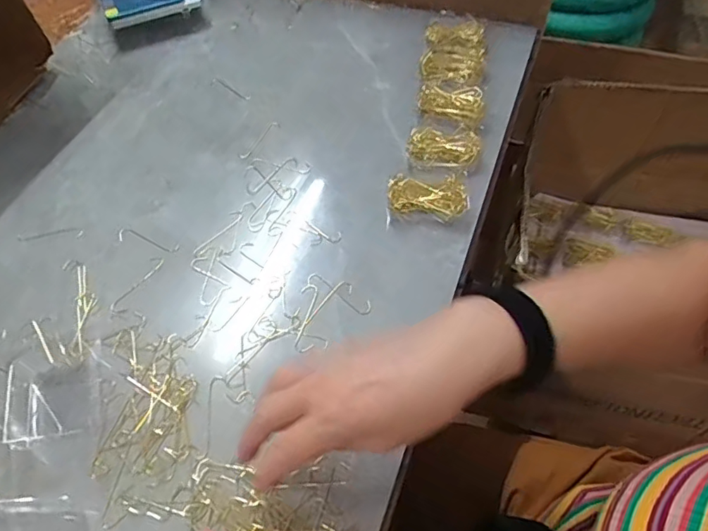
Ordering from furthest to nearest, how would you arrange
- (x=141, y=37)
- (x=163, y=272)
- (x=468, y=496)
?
1. (x=141, y=37)
2. (x=468, y=496)
3. (x=163, y=272)

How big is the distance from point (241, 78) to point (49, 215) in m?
0.284

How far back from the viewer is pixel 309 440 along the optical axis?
0.951 ft

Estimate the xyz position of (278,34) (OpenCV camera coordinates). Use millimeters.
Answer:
(-106, -324, 736)

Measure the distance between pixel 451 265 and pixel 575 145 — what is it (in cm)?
48.4

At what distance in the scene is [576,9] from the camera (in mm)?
1612

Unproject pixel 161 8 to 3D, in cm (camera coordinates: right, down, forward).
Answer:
(-26.6, -35.6, 72.6)

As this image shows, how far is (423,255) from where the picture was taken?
482 millimetres

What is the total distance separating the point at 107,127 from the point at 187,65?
0.449ft

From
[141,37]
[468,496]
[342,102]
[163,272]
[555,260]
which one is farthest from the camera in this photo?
[555,260]

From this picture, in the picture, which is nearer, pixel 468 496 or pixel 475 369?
pixel 475 369

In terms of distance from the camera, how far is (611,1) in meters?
1.570

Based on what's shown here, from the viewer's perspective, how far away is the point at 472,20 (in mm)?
676

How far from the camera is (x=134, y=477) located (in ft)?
1.247

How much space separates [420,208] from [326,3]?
43.0 cm

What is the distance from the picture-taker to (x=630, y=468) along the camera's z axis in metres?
0.532

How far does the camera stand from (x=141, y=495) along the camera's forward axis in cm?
37.2

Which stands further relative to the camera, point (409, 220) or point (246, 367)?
point (409, 220)

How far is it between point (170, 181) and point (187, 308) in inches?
6.48

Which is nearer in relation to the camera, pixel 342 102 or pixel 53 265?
pixel 53 265

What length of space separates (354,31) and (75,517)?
63.1 cm

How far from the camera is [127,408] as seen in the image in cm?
40.8

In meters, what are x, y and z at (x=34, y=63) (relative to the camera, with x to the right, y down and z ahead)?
(-0.421, -0.267, 0.692)
